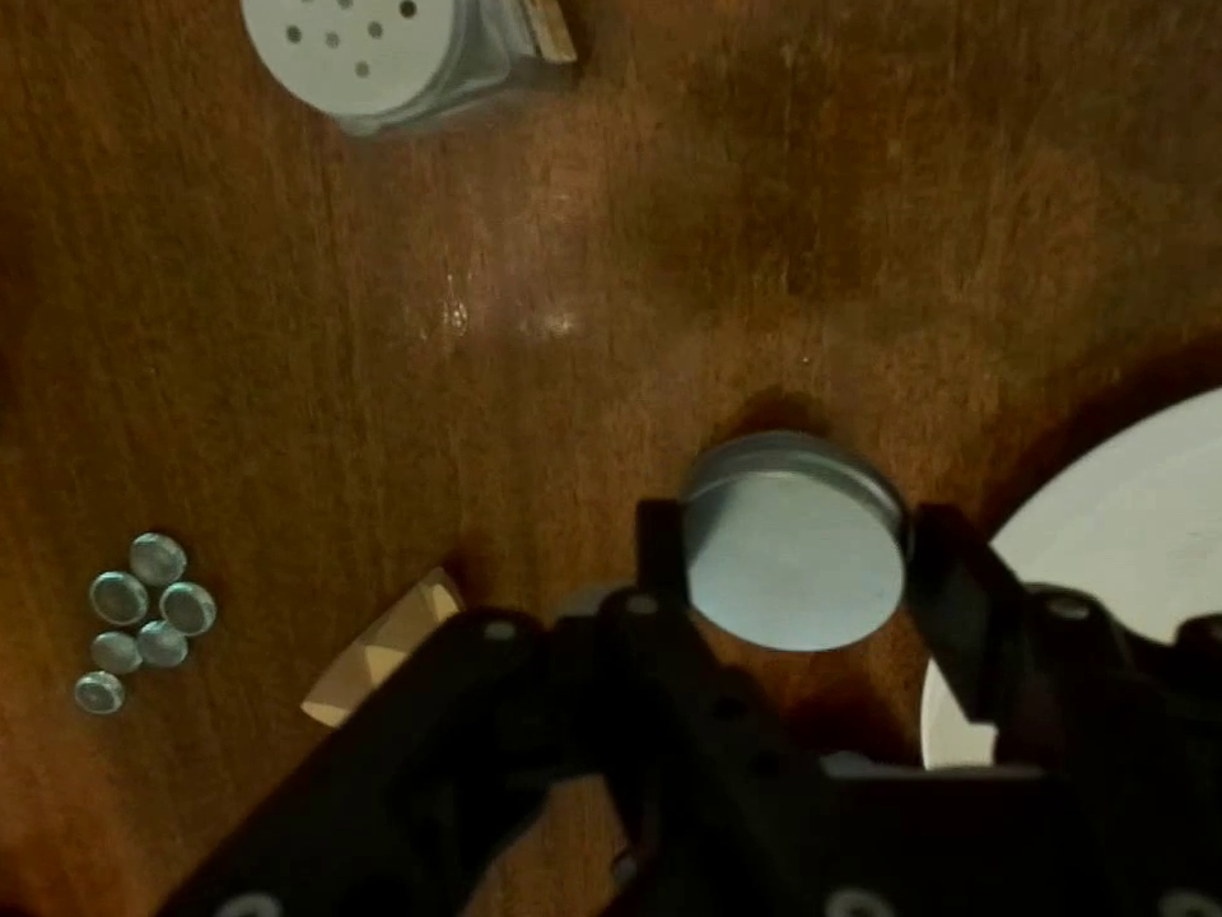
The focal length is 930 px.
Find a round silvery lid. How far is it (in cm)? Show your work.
Position in the image: (794, 561)
Endpoints: (793, 432), (793, 651)
Apparent size = 651 - 432 = 219 px
True size: about 4.1 cm
Depth = focal length * true size / apparent size = 930 * 4.1 / 219 = 17.4 cm
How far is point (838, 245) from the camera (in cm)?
27.4
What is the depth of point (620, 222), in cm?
27.9
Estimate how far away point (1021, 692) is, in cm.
11.5
